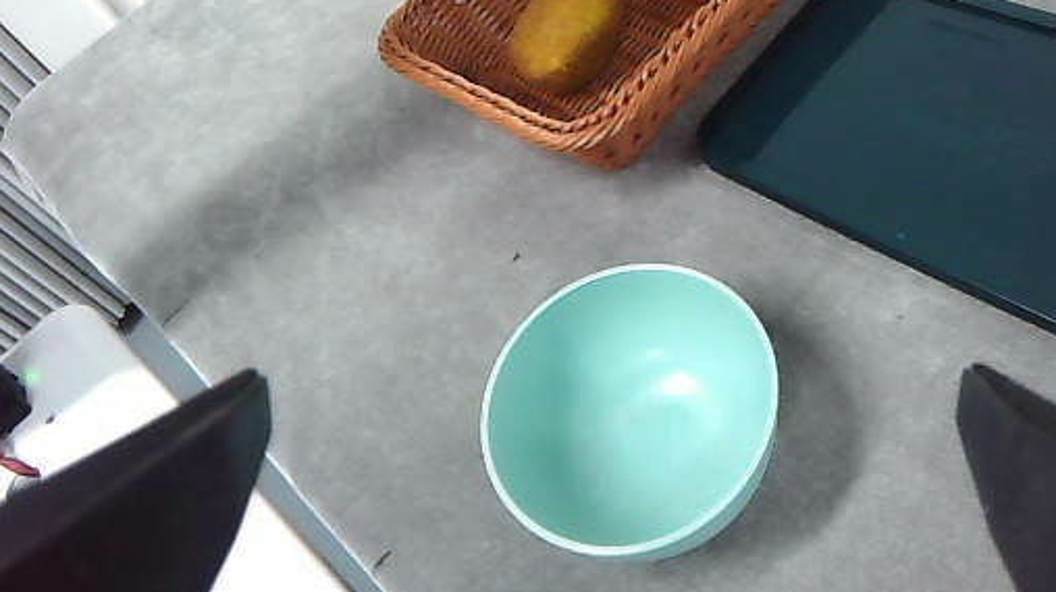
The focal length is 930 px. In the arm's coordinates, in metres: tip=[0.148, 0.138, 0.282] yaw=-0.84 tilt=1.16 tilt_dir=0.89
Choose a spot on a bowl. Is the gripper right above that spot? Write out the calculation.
Bowl: pixel (632, 408)
Spot straight below the gripper: below the image
Error right in the image ≈ -0.077 m
Error up in the image ≈ 0.144 m
Image right, in the arm's axes = (cos(yaw), sin(yaw)) = (cos(-0.84), sin(-0.84)) = (0.667, -0.745)
Image up, in the arm's axes = (-sin(yaw), cos(yaw)) = (0.745, 0.667)
Move = error right × image right + error up × image up = -0.077 × (0.667, -0.745) + 0.144 × (0.745, 0.667) = (0.056, 0.153) m
Goal = tip + move = (0.148, 0.138) + (0.056, 0.153) = (0.204, 0.291) m
Distance to move = √(0.056² + 0.153²) = 0.163 m
Lined up (within 0.02 m)? 0.163 ≥ 0.02, so no
